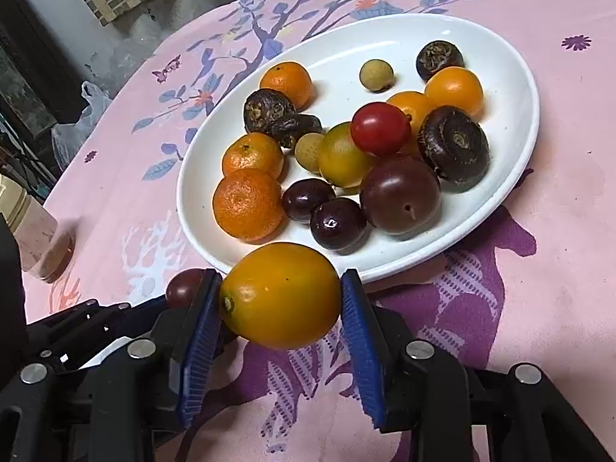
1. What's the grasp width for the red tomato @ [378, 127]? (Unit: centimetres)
3 centimetres.
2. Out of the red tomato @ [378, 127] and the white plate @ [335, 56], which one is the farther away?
The white plate.
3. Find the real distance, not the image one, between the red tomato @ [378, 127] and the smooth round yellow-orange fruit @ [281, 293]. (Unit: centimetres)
10 centimetres.
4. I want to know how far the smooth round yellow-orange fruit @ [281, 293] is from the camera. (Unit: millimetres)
108 millimetres.
